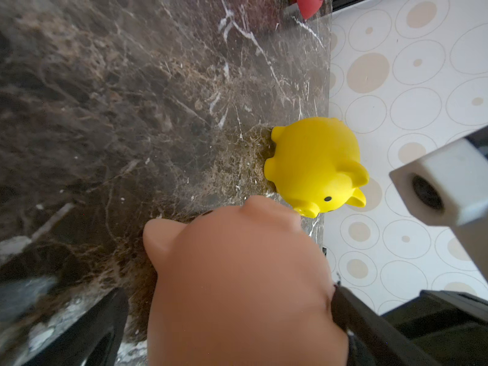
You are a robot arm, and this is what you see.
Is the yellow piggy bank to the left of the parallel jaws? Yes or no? no
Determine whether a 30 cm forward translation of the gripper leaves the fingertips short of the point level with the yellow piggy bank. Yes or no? no
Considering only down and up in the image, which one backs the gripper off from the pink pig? down
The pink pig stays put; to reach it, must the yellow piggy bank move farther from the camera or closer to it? closer
